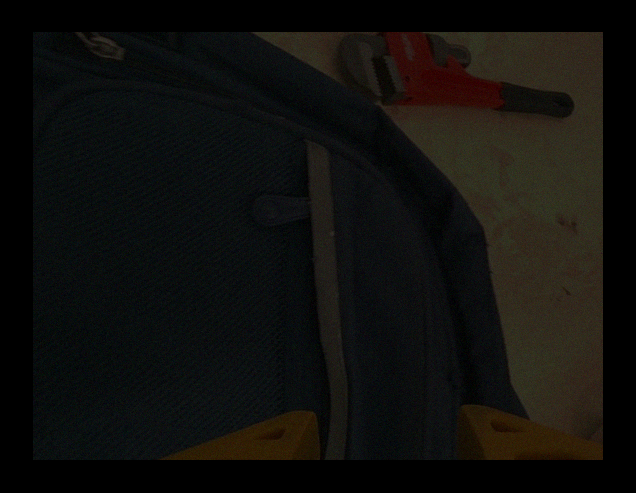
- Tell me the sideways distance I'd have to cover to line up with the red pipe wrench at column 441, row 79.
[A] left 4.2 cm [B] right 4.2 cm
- B
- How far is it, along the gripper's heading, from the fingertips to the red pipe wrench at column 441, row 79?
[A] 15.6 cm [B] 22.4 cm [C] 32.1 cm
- C
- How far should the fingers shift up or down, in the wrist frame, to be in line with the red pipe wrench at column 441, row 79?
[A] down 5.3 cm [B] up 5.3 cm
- B
